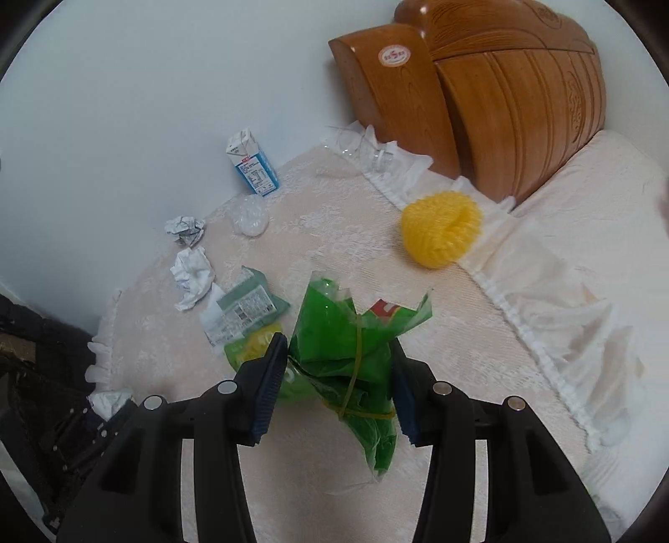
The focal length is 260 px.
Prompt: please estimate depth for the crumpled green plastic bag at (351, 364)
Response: roughly 9.4 cm

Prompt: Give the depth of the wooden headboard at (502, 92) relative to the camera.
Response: roughly 32.8 cm

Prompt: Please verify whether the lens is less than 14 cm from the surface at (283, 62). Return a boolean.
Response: false

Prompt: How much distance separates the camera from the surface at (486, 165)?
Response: roughly 40.1 cm

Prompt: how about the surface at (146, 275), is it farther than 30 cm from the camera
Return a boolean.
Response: true

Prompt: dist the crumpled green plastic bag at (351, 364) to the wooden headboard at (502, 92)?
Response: roughly 56.3 cm

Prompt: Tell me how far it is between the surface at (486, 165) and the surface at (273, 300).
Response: roughly 45.0 cm

